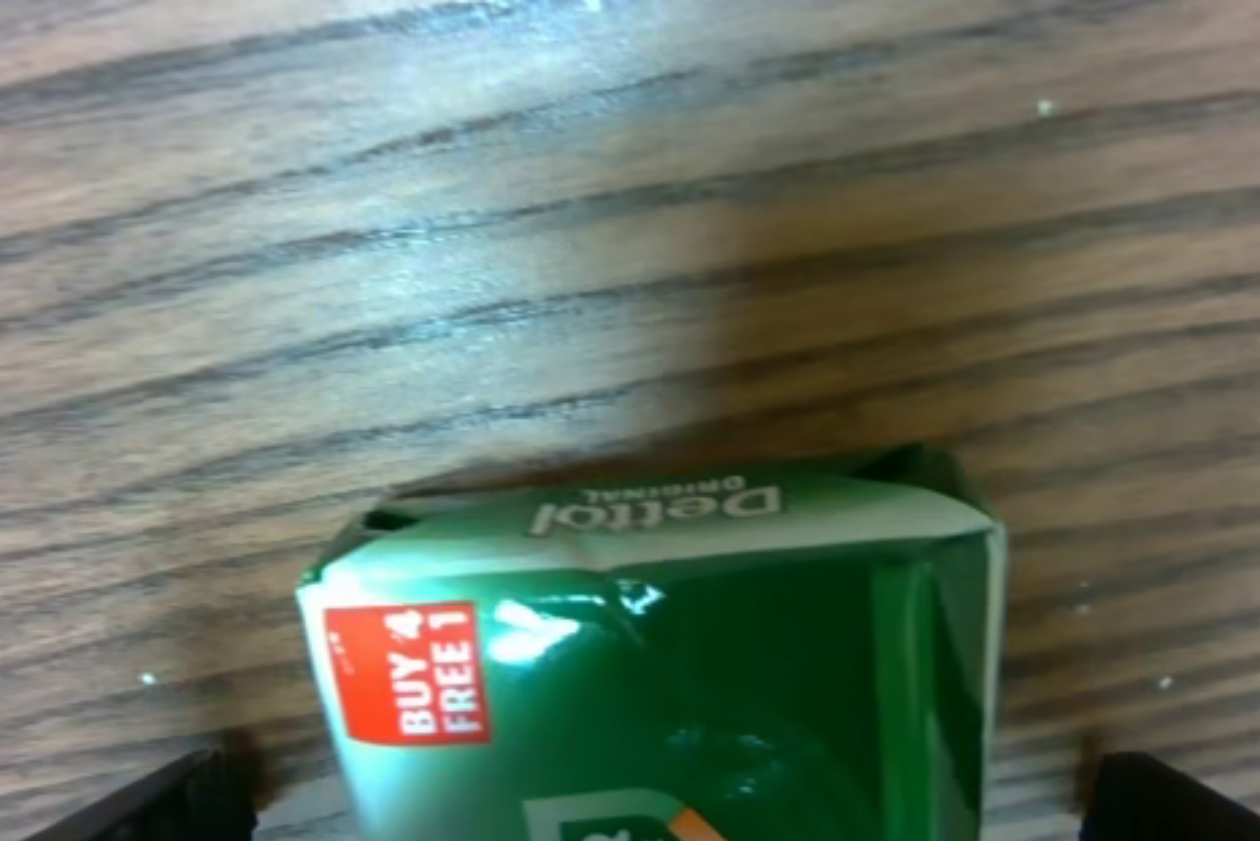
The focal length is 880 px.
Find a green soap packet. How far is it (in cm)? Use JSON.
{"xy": [663, 731], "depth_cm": 6.7}
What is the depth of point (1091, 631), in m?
0.091
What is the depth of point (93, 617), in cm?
9.2
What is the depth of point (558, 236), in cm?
8.0
